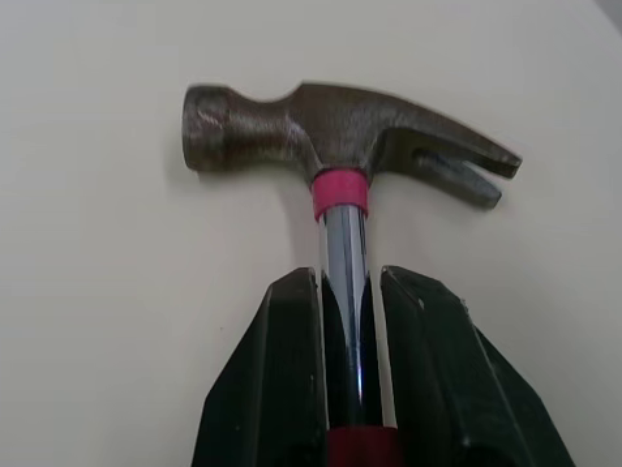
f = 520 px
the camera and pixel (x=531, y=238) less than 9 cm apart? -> no
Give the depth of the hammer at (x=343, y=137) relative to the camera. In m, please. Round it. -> About 0.11 m.
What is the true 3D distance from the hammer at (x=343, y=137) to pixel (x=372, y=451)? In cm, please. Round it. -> The distance is about 6 cm.
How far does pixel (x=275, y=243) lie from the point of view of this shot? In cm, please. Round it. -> Pixel (x=275, y=243) sits about 12 cm away.
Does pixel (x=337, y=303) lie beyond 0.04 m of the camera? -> yes
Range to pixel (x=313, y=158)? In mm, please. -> About 110 mm.
